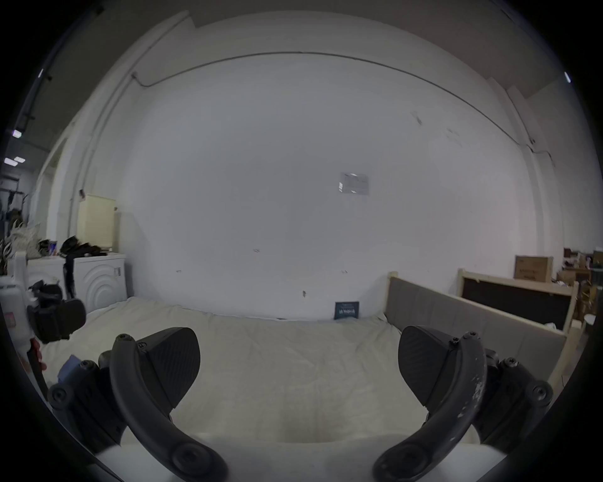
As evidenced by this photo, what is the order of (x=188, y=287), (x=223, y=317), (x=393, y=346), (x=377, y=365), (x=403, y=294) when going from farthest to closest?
1. (x=188, y=287)
2. (x=223, y=317)
3. (x=403, y=294)
4. (x=393, y=346)
5. (x=377, y=365)

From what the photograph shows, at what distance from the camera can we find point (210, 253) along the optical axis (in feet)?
3.886

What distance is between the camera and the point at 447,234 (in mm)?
1209

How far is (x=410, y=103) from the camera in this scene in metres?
1.222

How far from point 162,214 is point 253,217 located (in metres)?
0.834

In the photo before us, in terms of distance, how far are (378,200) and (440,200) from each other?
0.635m

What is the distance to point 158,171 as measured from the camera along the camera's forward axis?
1.186m

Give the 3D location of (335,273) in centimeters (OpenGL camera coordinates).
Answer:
(23.3, -22.1, -119.5)

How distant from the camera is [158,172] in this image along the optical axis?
118.6cm

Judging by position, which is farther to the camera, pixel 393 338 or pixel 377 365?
pixel 393 338

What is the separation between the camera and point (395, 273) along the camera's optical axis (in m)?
1.111

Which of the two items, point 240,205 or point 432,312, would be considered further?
point 240,205

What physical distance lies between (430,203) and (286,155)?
1.221 meters

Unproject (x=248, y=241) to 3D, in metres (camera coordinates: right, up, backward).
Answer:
(-0.367, 0.003, -1.191)

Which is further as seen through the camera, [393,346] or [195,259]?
[195,259]

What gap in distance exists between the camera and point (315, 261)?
1195mm

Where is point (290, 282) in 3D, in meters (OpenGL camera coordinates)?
(-0.075, -0.279, -1.189)

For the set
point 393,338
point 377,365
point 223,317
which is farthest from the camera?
point 223,317

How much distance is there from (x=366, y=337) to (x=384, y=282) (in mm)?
496

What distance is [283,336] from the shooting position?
878 millimetres

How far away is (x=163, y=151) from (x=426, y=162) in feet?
7.794

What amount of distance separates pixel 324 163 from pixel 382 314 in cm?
114.8

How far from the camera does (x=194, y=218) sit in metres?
1.188
